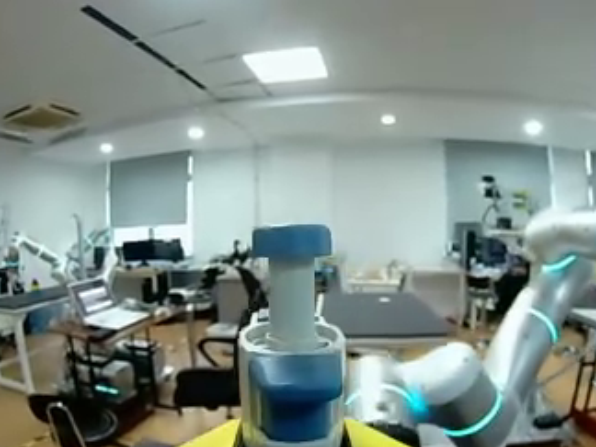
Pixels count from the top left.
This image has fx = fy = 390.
### 10 metres: is the spot at (164, 280) farther than that from the camera?
No

### Please determine how far apart the spot at (302, 203) and the spot at (168, 311) are. [metres]
3.18 metres

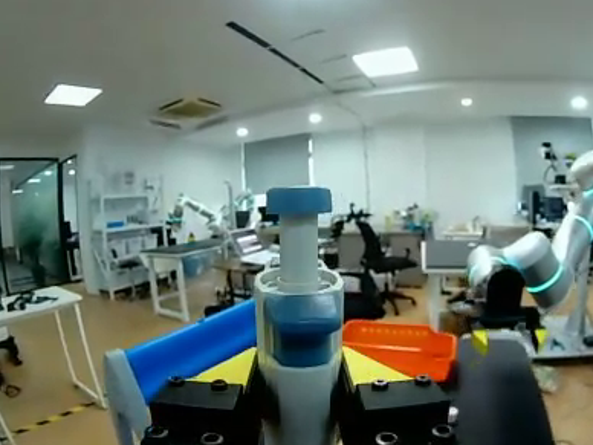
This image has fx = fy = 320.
### 8 metres: is the spot at (138, 187) farther than that from the camera?
No

### Please determine how far apart the spot at (113, 302) and the spot at (63, 2) are. [metres]
3.64 metres

